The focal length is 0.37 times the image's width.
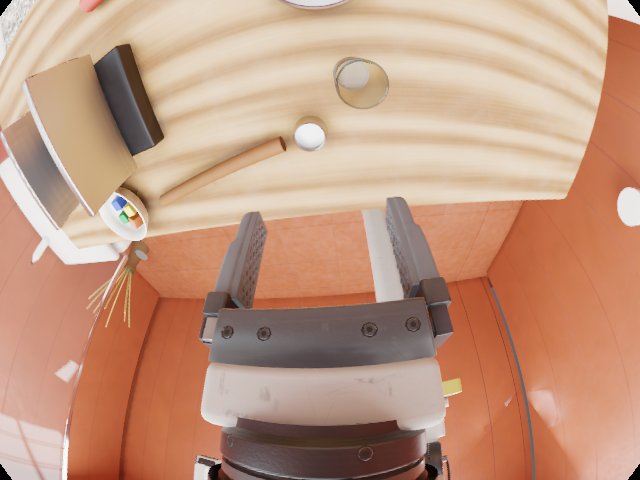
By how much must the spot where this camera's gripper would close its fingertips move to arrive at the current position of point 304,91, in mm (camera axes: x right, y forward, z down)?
(-17, 63, -127)

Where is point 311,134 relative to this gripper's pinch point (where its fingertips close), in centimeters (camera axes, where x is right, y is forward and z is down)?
(-1.0, 8.8, -9.1)

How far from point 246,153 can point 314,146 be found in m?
0.071

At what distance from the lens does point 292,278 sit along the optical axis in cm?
182.7

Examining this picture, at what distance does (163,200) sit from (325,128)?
22.8 cm

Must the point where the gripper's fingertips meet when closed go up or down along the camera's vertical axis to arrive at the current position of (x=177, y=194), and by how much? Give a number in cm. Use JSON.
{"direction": "up", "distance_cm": 4.4}

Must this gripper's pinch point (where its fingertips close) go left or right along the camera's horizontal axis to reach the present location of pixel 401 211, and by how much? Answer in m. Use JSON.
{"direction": "right", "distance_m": 0.038}

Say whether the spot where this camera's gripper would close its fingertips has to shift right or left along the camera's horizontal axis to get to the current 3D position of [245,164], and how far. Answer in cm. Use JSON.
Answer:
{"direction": "left", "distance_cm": 8.1}

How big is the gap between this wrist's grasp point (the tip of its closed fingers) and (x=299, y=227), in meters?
1.304

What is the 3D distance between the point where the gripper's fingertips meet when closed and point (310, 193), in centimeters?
15.9

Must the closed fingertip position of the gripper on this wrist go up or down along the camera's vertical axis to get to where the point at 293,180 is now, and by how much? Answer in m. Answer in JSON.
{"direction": "up", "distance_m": 0.056}

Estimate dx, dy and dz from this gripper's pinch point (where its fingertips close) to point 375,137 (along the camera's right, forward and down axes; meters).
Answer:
(0.056, 0.097, -0.094)

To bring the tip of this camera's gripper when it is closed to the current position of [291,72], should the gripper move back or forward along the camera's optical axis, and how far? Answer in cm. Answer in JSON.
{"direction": "forward", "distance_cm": 4.9}

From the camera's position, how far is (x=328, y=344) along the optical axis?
0.062 metres

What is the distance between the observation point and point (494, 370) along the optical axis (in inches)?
49.68

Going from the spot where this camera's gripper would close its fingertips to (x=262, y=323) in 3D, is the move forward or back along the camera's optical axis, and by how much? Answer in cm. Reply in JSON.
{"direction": "back", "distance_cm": 6.1}

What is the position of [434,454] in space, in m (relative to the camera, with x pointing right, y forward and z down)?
(0.214, 0.271, 0.401)

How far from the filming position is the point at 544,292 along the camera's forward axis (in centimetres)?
100.3

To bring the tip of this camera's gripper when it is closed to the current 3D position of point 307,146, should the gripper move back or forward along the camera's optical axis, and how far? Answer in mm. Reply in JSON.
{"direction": "forward", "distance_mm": 98}
